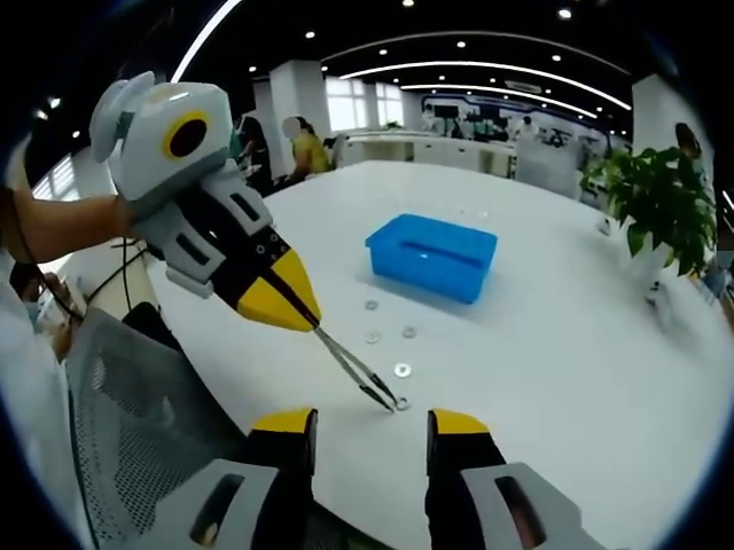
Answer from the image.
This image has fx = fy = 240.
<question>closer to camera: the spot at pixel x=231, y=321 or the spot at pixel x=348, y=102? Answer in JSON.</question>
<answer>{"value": "spot at pixel x=231, y=321"}</answer>
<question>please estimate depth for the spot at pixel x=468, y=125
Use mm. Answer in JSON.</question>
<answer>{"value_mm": 3872}</answer>
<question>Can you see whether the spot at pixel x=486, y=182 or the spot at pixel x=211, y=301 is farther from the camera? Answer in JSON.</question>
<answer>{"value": "spot at pixel x=486, y=182"}</answer>
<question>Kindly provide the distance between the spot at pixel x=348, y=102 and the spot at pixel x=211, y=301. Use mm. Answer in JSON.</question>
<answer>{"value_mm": 5653}</answer>
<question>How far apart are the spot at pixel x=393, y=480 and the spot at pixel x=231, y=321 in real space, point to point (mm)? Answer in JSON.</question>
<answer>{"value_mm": 285}</answer>
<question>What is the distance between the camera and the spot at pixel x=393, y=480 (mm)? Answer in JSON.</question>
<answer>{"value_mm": 148}</answer>
